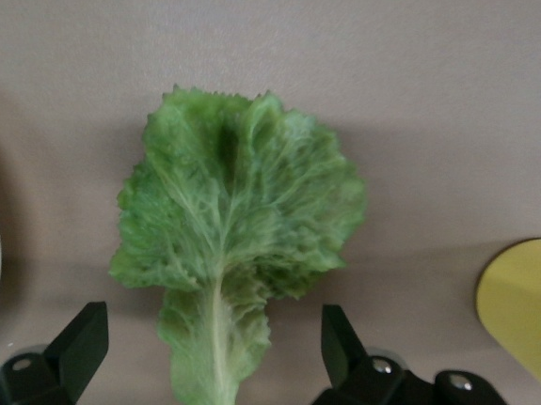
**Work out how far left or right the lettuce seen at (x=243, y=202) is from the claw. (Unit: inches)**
0.4 to the right

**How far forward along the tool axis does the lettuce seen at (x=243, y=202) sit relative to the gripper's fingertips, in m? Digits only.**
0.016

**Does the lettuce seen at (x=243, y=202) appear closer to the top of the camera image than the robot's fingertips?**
yes

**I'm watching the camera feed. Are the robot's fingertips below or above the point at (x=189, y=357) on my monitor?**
above

